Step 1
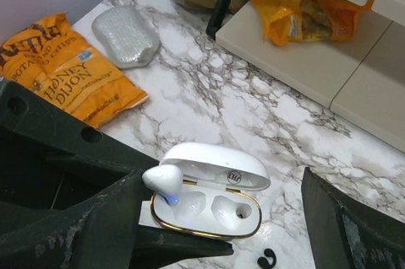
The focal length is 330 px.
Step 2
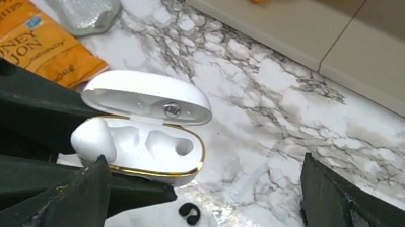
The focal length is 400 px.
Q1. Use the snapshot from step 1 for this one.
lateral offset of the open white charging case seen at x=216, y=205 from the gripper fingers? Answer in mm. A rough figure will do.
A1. 3 millimetres to the left, more or less.

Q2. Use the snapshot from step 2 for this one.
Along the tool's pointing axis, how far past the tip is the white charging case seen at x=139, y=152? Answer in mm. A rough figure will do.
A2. About 13 millimetres.

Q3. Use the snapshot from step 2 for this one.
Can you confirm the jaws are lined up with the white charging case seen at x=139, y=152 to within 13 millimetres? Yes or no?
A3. No

